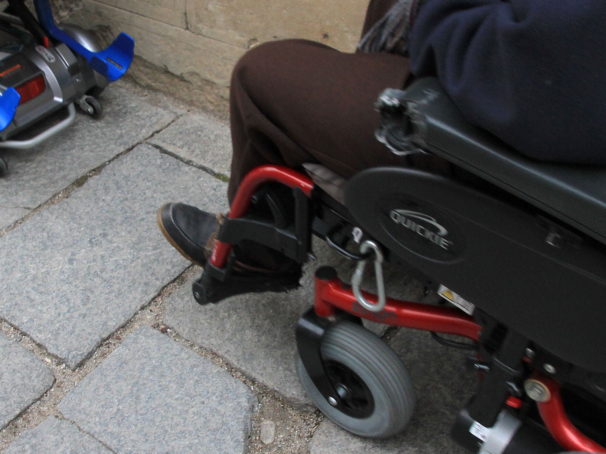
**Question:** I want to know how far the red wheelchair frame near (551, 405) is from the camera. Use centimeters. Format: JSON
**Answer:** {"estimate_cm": 104.6}

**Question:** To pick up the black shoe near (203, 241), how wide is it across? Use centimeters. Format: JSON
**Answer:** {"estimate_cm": 8.3}

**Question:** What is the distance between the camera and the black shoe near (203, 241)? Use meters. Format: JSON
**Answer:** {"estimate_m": 1.404}

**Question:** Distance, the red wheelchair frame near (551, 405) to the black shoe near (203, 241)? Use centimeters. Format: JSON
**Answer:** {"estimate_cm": 58.4}

